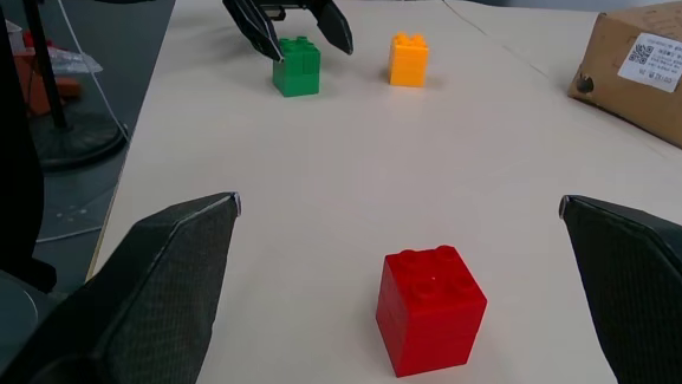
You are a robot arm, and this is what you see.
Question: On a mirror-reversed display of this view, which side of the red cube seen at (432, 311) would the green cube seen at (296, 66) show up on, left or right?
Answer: right

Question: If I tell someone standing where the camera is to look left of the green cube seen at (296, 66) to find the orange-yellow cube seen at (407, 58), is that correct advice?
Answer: no

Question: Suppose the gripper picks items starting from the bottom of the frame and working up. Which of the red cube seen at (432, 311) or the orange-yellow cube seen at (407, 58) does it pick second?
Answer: the orange-yellow cube

